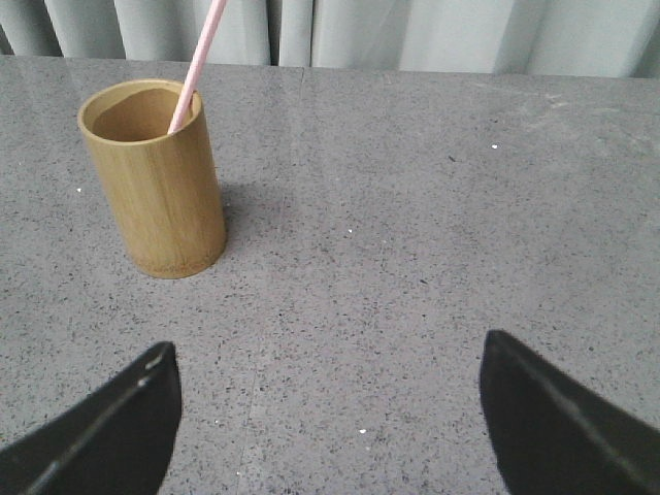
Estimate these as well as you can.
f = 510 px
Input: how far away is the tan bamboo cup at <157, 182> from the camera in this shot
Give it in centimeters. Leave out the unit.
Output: 32.9
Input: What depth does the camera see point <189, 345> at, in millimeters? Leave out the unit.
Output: 358
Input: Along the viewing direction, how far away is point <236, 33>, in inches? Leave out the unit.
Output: 25.1
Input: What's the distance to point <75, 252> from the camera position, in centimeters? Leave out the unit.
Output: 42.0
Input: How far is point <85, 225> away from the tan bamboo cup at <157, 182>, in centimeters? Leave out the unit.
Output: 15.2
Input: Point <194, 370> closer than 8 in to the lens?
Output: Nope.
